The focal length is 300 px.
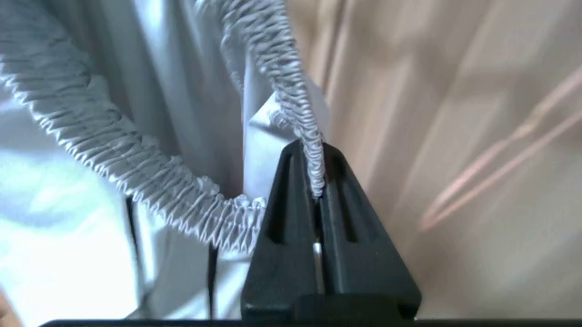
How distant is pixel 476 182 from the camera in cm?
65.9

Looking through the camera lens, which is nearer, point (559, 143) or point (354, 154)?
point (559, 143)

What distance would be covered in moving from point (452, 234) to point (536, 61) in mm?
450

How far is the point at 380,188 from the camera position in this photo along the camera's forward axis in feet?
2.644

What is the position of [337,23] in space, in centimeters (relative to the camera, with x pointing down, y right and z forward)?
(-31.6, 10.6, 64.8)

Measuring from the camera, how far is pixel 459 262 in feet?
2.622

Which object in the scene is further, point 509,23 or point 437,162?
point 437,162

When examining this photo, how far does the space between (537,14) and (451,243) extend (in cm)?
55.1

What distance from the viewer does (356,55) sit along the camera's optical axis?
25.73 inches

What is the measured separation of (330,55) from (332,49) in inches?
0.68

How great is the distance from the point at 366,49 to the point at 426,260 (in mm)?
628

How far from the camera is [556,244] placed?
620mm

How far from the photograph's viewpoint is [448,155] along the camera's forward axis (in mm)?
673

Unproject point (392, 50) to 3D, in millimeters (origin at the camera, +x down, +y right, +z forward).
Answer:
(-242, 215, 615)

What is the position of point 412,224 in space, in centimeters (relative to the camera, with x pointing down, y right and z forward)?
(16.9, 35.1, 84.5)

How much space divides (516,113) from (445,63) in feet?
0.530

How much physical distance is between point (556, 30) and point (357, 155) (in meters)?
0.472

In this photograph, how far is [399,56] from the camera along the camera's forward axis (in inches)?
24.06

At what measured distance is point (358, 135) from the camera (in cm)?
78.4

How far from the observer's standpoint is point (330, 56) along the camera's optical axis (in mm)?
703

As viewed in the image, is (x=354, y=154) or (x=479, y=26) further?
(x=354, y=154)
